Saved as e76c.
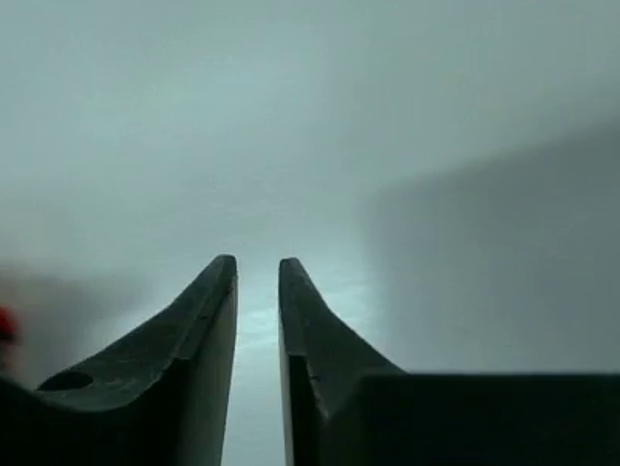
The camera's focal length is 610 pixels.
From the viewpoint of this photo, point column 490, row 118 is 20.5 cm away.
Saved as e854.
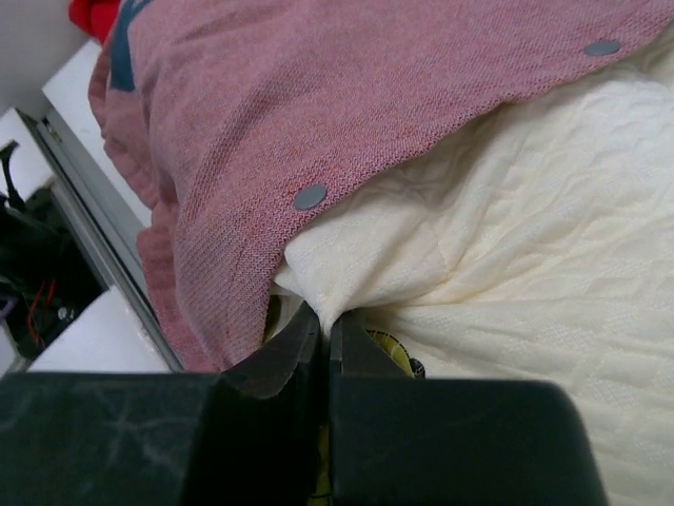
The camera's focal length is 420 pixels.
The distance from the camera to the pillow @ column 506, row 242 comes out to 13.8 cm.
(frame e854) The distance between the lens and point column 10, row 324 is 39.6 cm.
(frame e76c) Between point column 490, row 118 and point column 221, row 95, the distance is 10.1 cm.
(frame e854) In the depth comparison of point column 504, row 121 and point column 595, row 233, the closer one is point column 595, row 233.
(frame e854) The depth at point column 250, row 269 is 13.9 cm.
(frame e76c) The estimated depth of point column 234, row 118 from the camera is 23.3 cm.
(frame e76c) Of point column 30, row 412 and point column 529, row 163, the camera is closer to point column 30, row 412.
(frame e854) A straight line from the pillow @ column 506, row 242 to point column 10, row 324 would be 46.5 cm long.
